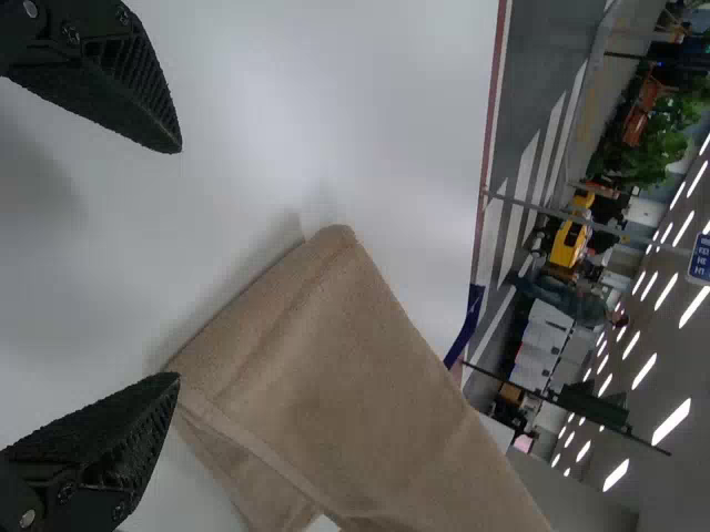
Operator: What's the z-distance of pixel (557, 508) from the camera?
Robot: About 5.79 m.
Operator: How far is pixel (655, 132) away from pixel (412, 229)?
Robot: About 11.34 m.
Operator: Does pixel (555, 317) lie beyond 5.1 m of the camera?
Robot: Yes.
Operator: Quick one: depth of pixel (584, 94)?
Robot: About 5.89 m.
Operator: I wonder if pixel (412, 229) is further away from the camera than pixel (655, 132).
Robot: No.
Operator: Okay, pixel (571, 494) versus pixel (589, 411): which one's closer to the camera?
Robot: Pixel (589, 411).
